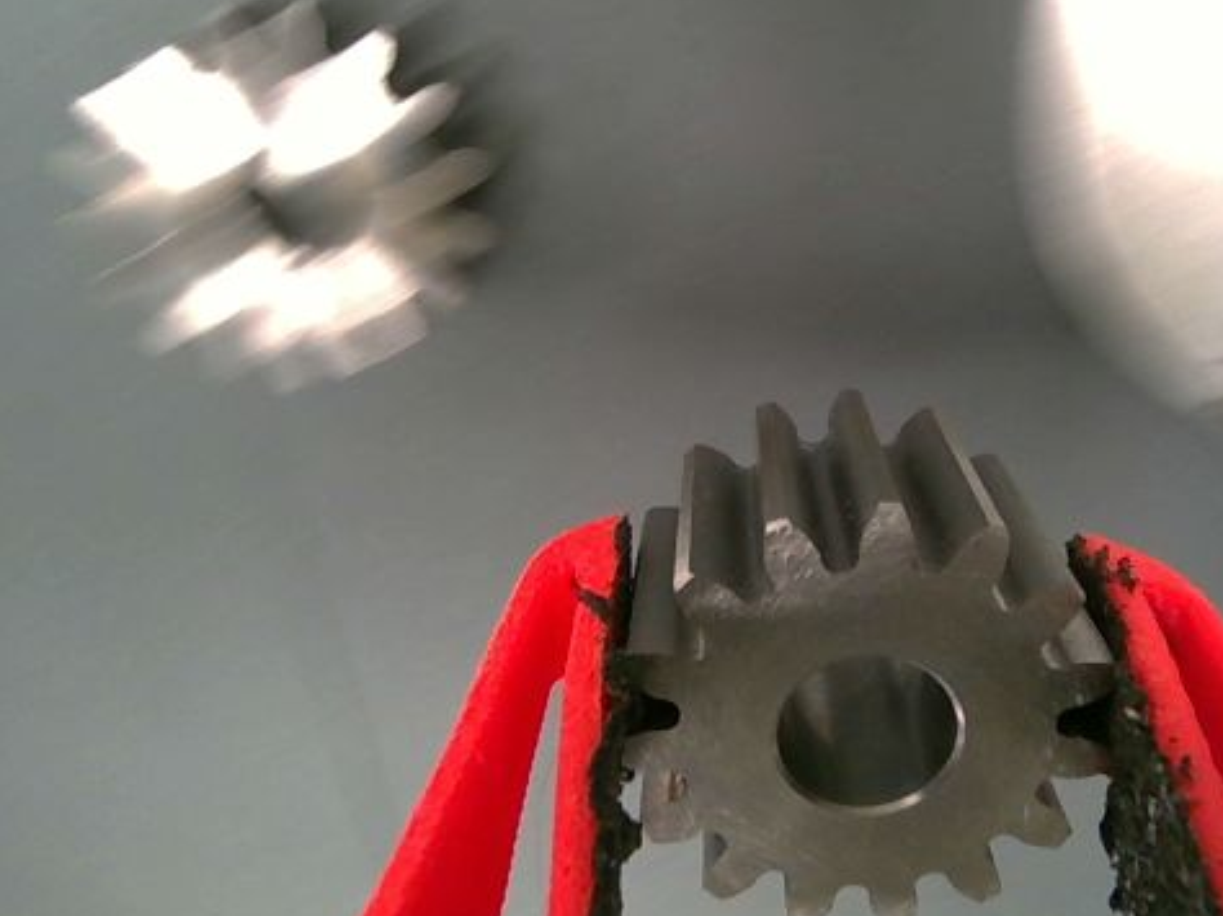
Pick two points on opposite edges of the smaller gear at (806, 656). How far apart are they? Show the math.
Actual span ≈ 3.8 cm
Edges: (628, 652), (1110, 665)
Span in the image = √((1110 − 628)² + (665 − 652)²) = 482 px
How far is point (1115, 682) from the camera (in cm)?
8.0
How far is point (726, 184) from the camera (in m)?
0.16
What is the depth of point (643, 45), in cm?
15.4
